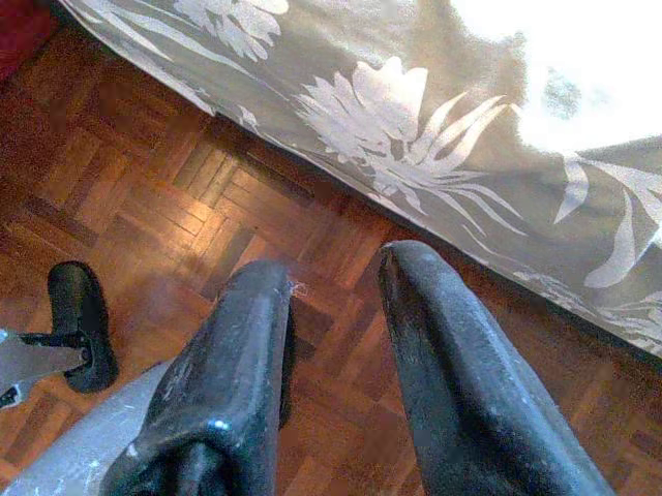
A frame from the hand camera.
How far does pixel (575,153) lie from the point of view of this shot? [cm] 23.8 cm
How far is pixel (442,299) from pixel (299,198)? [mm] 600 mm
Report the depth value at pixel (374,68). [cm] 26.0 cm
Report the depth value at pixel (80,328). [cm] 63.0 cm
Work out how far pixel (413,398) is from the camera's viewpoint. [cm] 7.9 cm
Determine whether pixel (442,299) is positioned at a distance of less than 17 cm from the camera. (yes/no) yes
